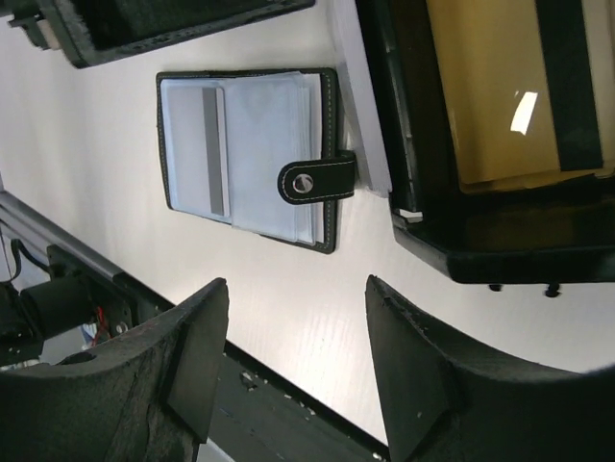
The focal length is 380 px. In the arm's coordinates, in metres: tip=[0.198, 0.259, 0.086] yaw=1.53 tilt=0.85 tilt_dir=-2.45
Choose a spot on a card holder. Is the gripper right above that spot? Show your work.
Card holder: pixel (251, 159)
Going straight down, the gripper lands at: (383, 240)
Offset right in the image ≈ -0.090 m
Offset up in the image ≈ 0.039 m
Image right, in the arm's axes = (cos(yaw), sin(yaw)) = (cos(1.53), sin(1.53)) = (0.041, 0.999)
Image up, in the arm's axes = (-sin(yaw), cos(yaw)) = (-0.999, 0.041)
Move = offset right * image right + offset up * image up = -0.090 * (0.041, 0.999) + 0.039 * (-0.999, 0.041) = (-0.043, -0.088) m
Goal = tip + move = (0.198, 0.259) + (-0.043, -0.088) = (0.155, 0.171) m
Distance to move = sqrt((-0.043)^2 + (-0.088)^2) = 0.098 m
Lined up (within 0.02 m)? 0.098 >= 0.02, so no
